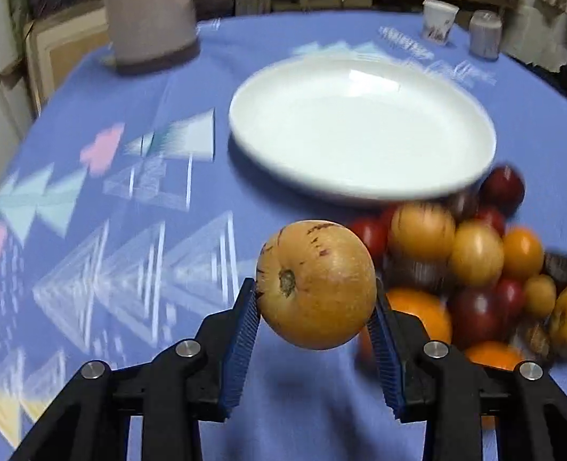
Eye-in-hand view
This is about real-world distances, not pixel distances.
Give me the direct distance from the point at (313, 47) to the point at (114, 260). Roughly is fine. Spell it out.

Forty-six centimetres

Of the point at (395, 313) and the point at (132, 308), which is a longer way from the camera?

The point at (132, 308)

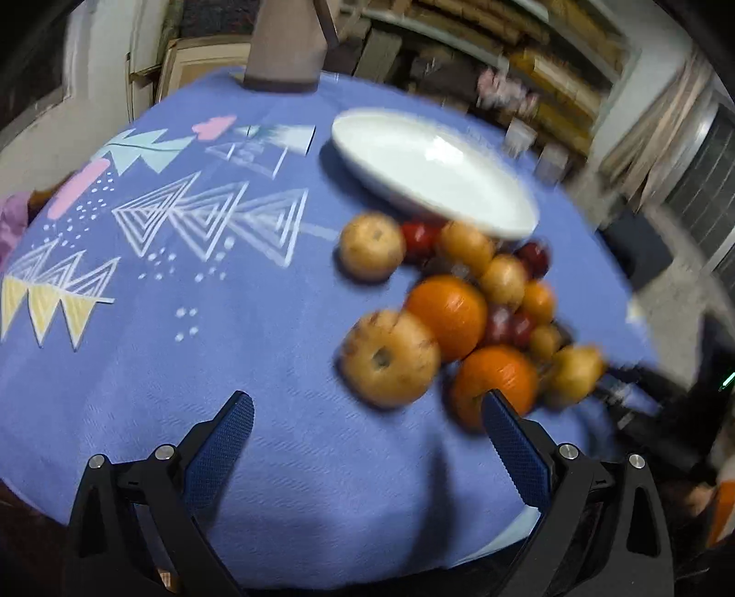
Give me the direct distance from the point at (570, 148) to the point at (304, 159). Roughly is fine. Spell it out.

One hundred seventy-nine centimetres

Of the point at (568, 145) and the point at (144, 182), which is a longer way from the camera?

The point at (568, 145)

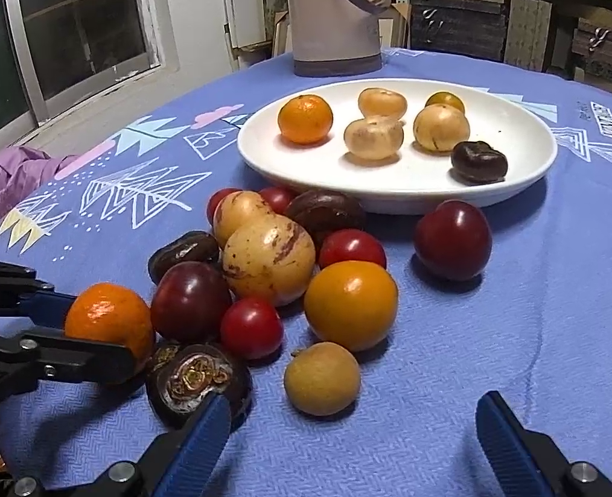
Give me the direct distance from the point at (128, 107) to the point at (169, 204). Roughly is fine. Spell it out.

One hundred twenty-six centimetres

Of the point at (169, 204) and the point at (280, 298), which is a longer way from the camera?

The point at (169, 204)

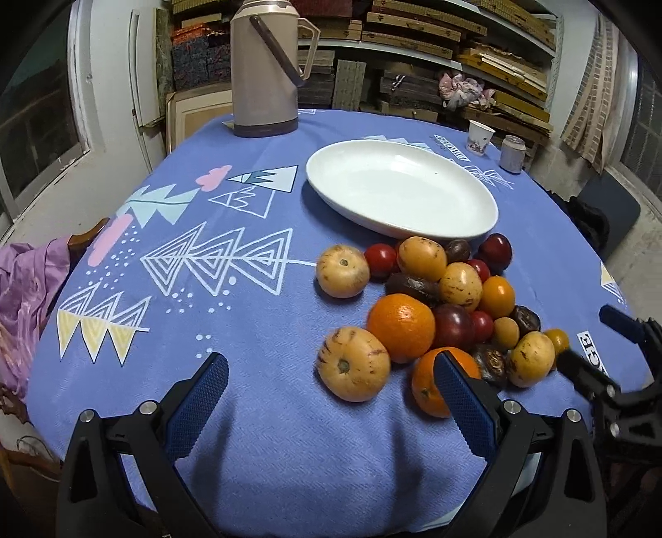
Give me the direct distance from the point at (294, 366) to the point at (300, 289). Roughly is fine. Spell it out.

Seven centimetres

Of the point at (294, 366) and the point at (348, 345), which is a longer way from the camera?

The point at (294, 366)

